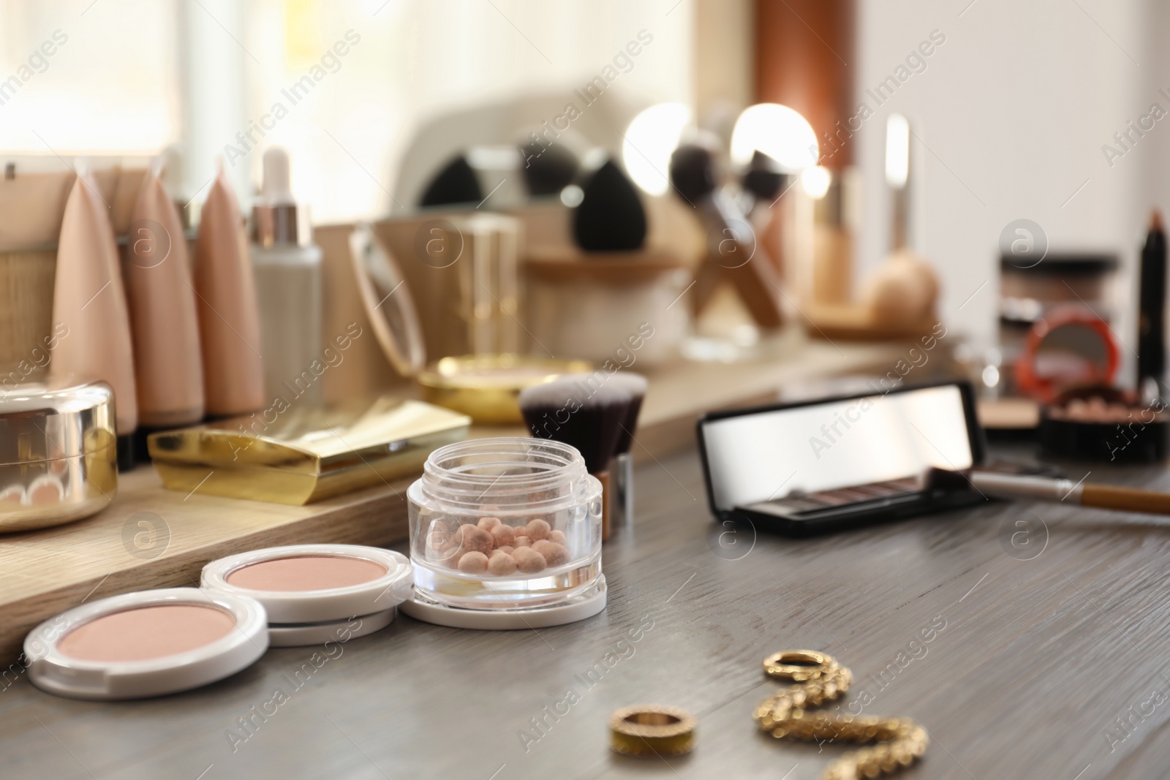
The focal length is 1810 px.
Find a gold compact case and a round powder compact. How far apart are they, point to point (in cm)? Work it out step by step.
Gold compact case: pixel (304, 450), depth ≈ 58.4 cm
Round powder compact: pixel (146, 645), depth ≈ 49.5 cm
Offset in the image plane ≈ 5.8 cm
Depth offset = 58.4 − 49.5 = 8.9 cm
Distance = √(offset in the image plane² + depth offset²) = √(5.8² + 8.9²) = 10.6 cm
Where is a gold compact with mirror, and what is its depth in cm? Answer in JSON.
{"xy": [448, 372], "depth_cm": 72.5}
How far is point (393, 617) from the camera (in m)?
0.534
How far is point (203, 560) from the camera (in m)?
0.547
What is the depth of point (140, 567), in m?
0.532
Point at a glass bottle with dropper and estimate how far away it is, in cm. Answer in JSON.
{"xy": [287, 286], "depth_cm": 66.5}
